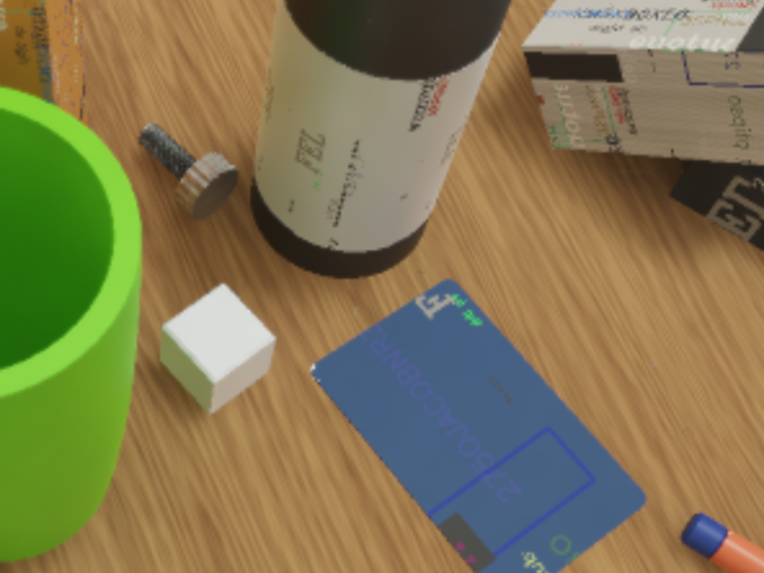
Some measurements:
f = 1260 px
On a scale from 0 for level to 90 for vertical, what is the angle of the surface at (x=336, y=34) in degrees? 90°
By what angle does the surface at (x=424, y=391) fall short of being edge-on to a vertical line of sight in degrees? 90°
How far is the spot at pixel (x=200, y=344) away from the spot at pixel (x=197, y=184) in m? 0.053 m
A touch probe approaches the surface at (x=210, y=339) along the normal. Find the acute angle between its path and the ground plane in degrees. 90°
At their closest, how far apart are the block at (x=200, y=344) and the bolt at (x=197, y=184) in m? 0.030 m
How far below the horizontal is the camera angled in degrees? 58°
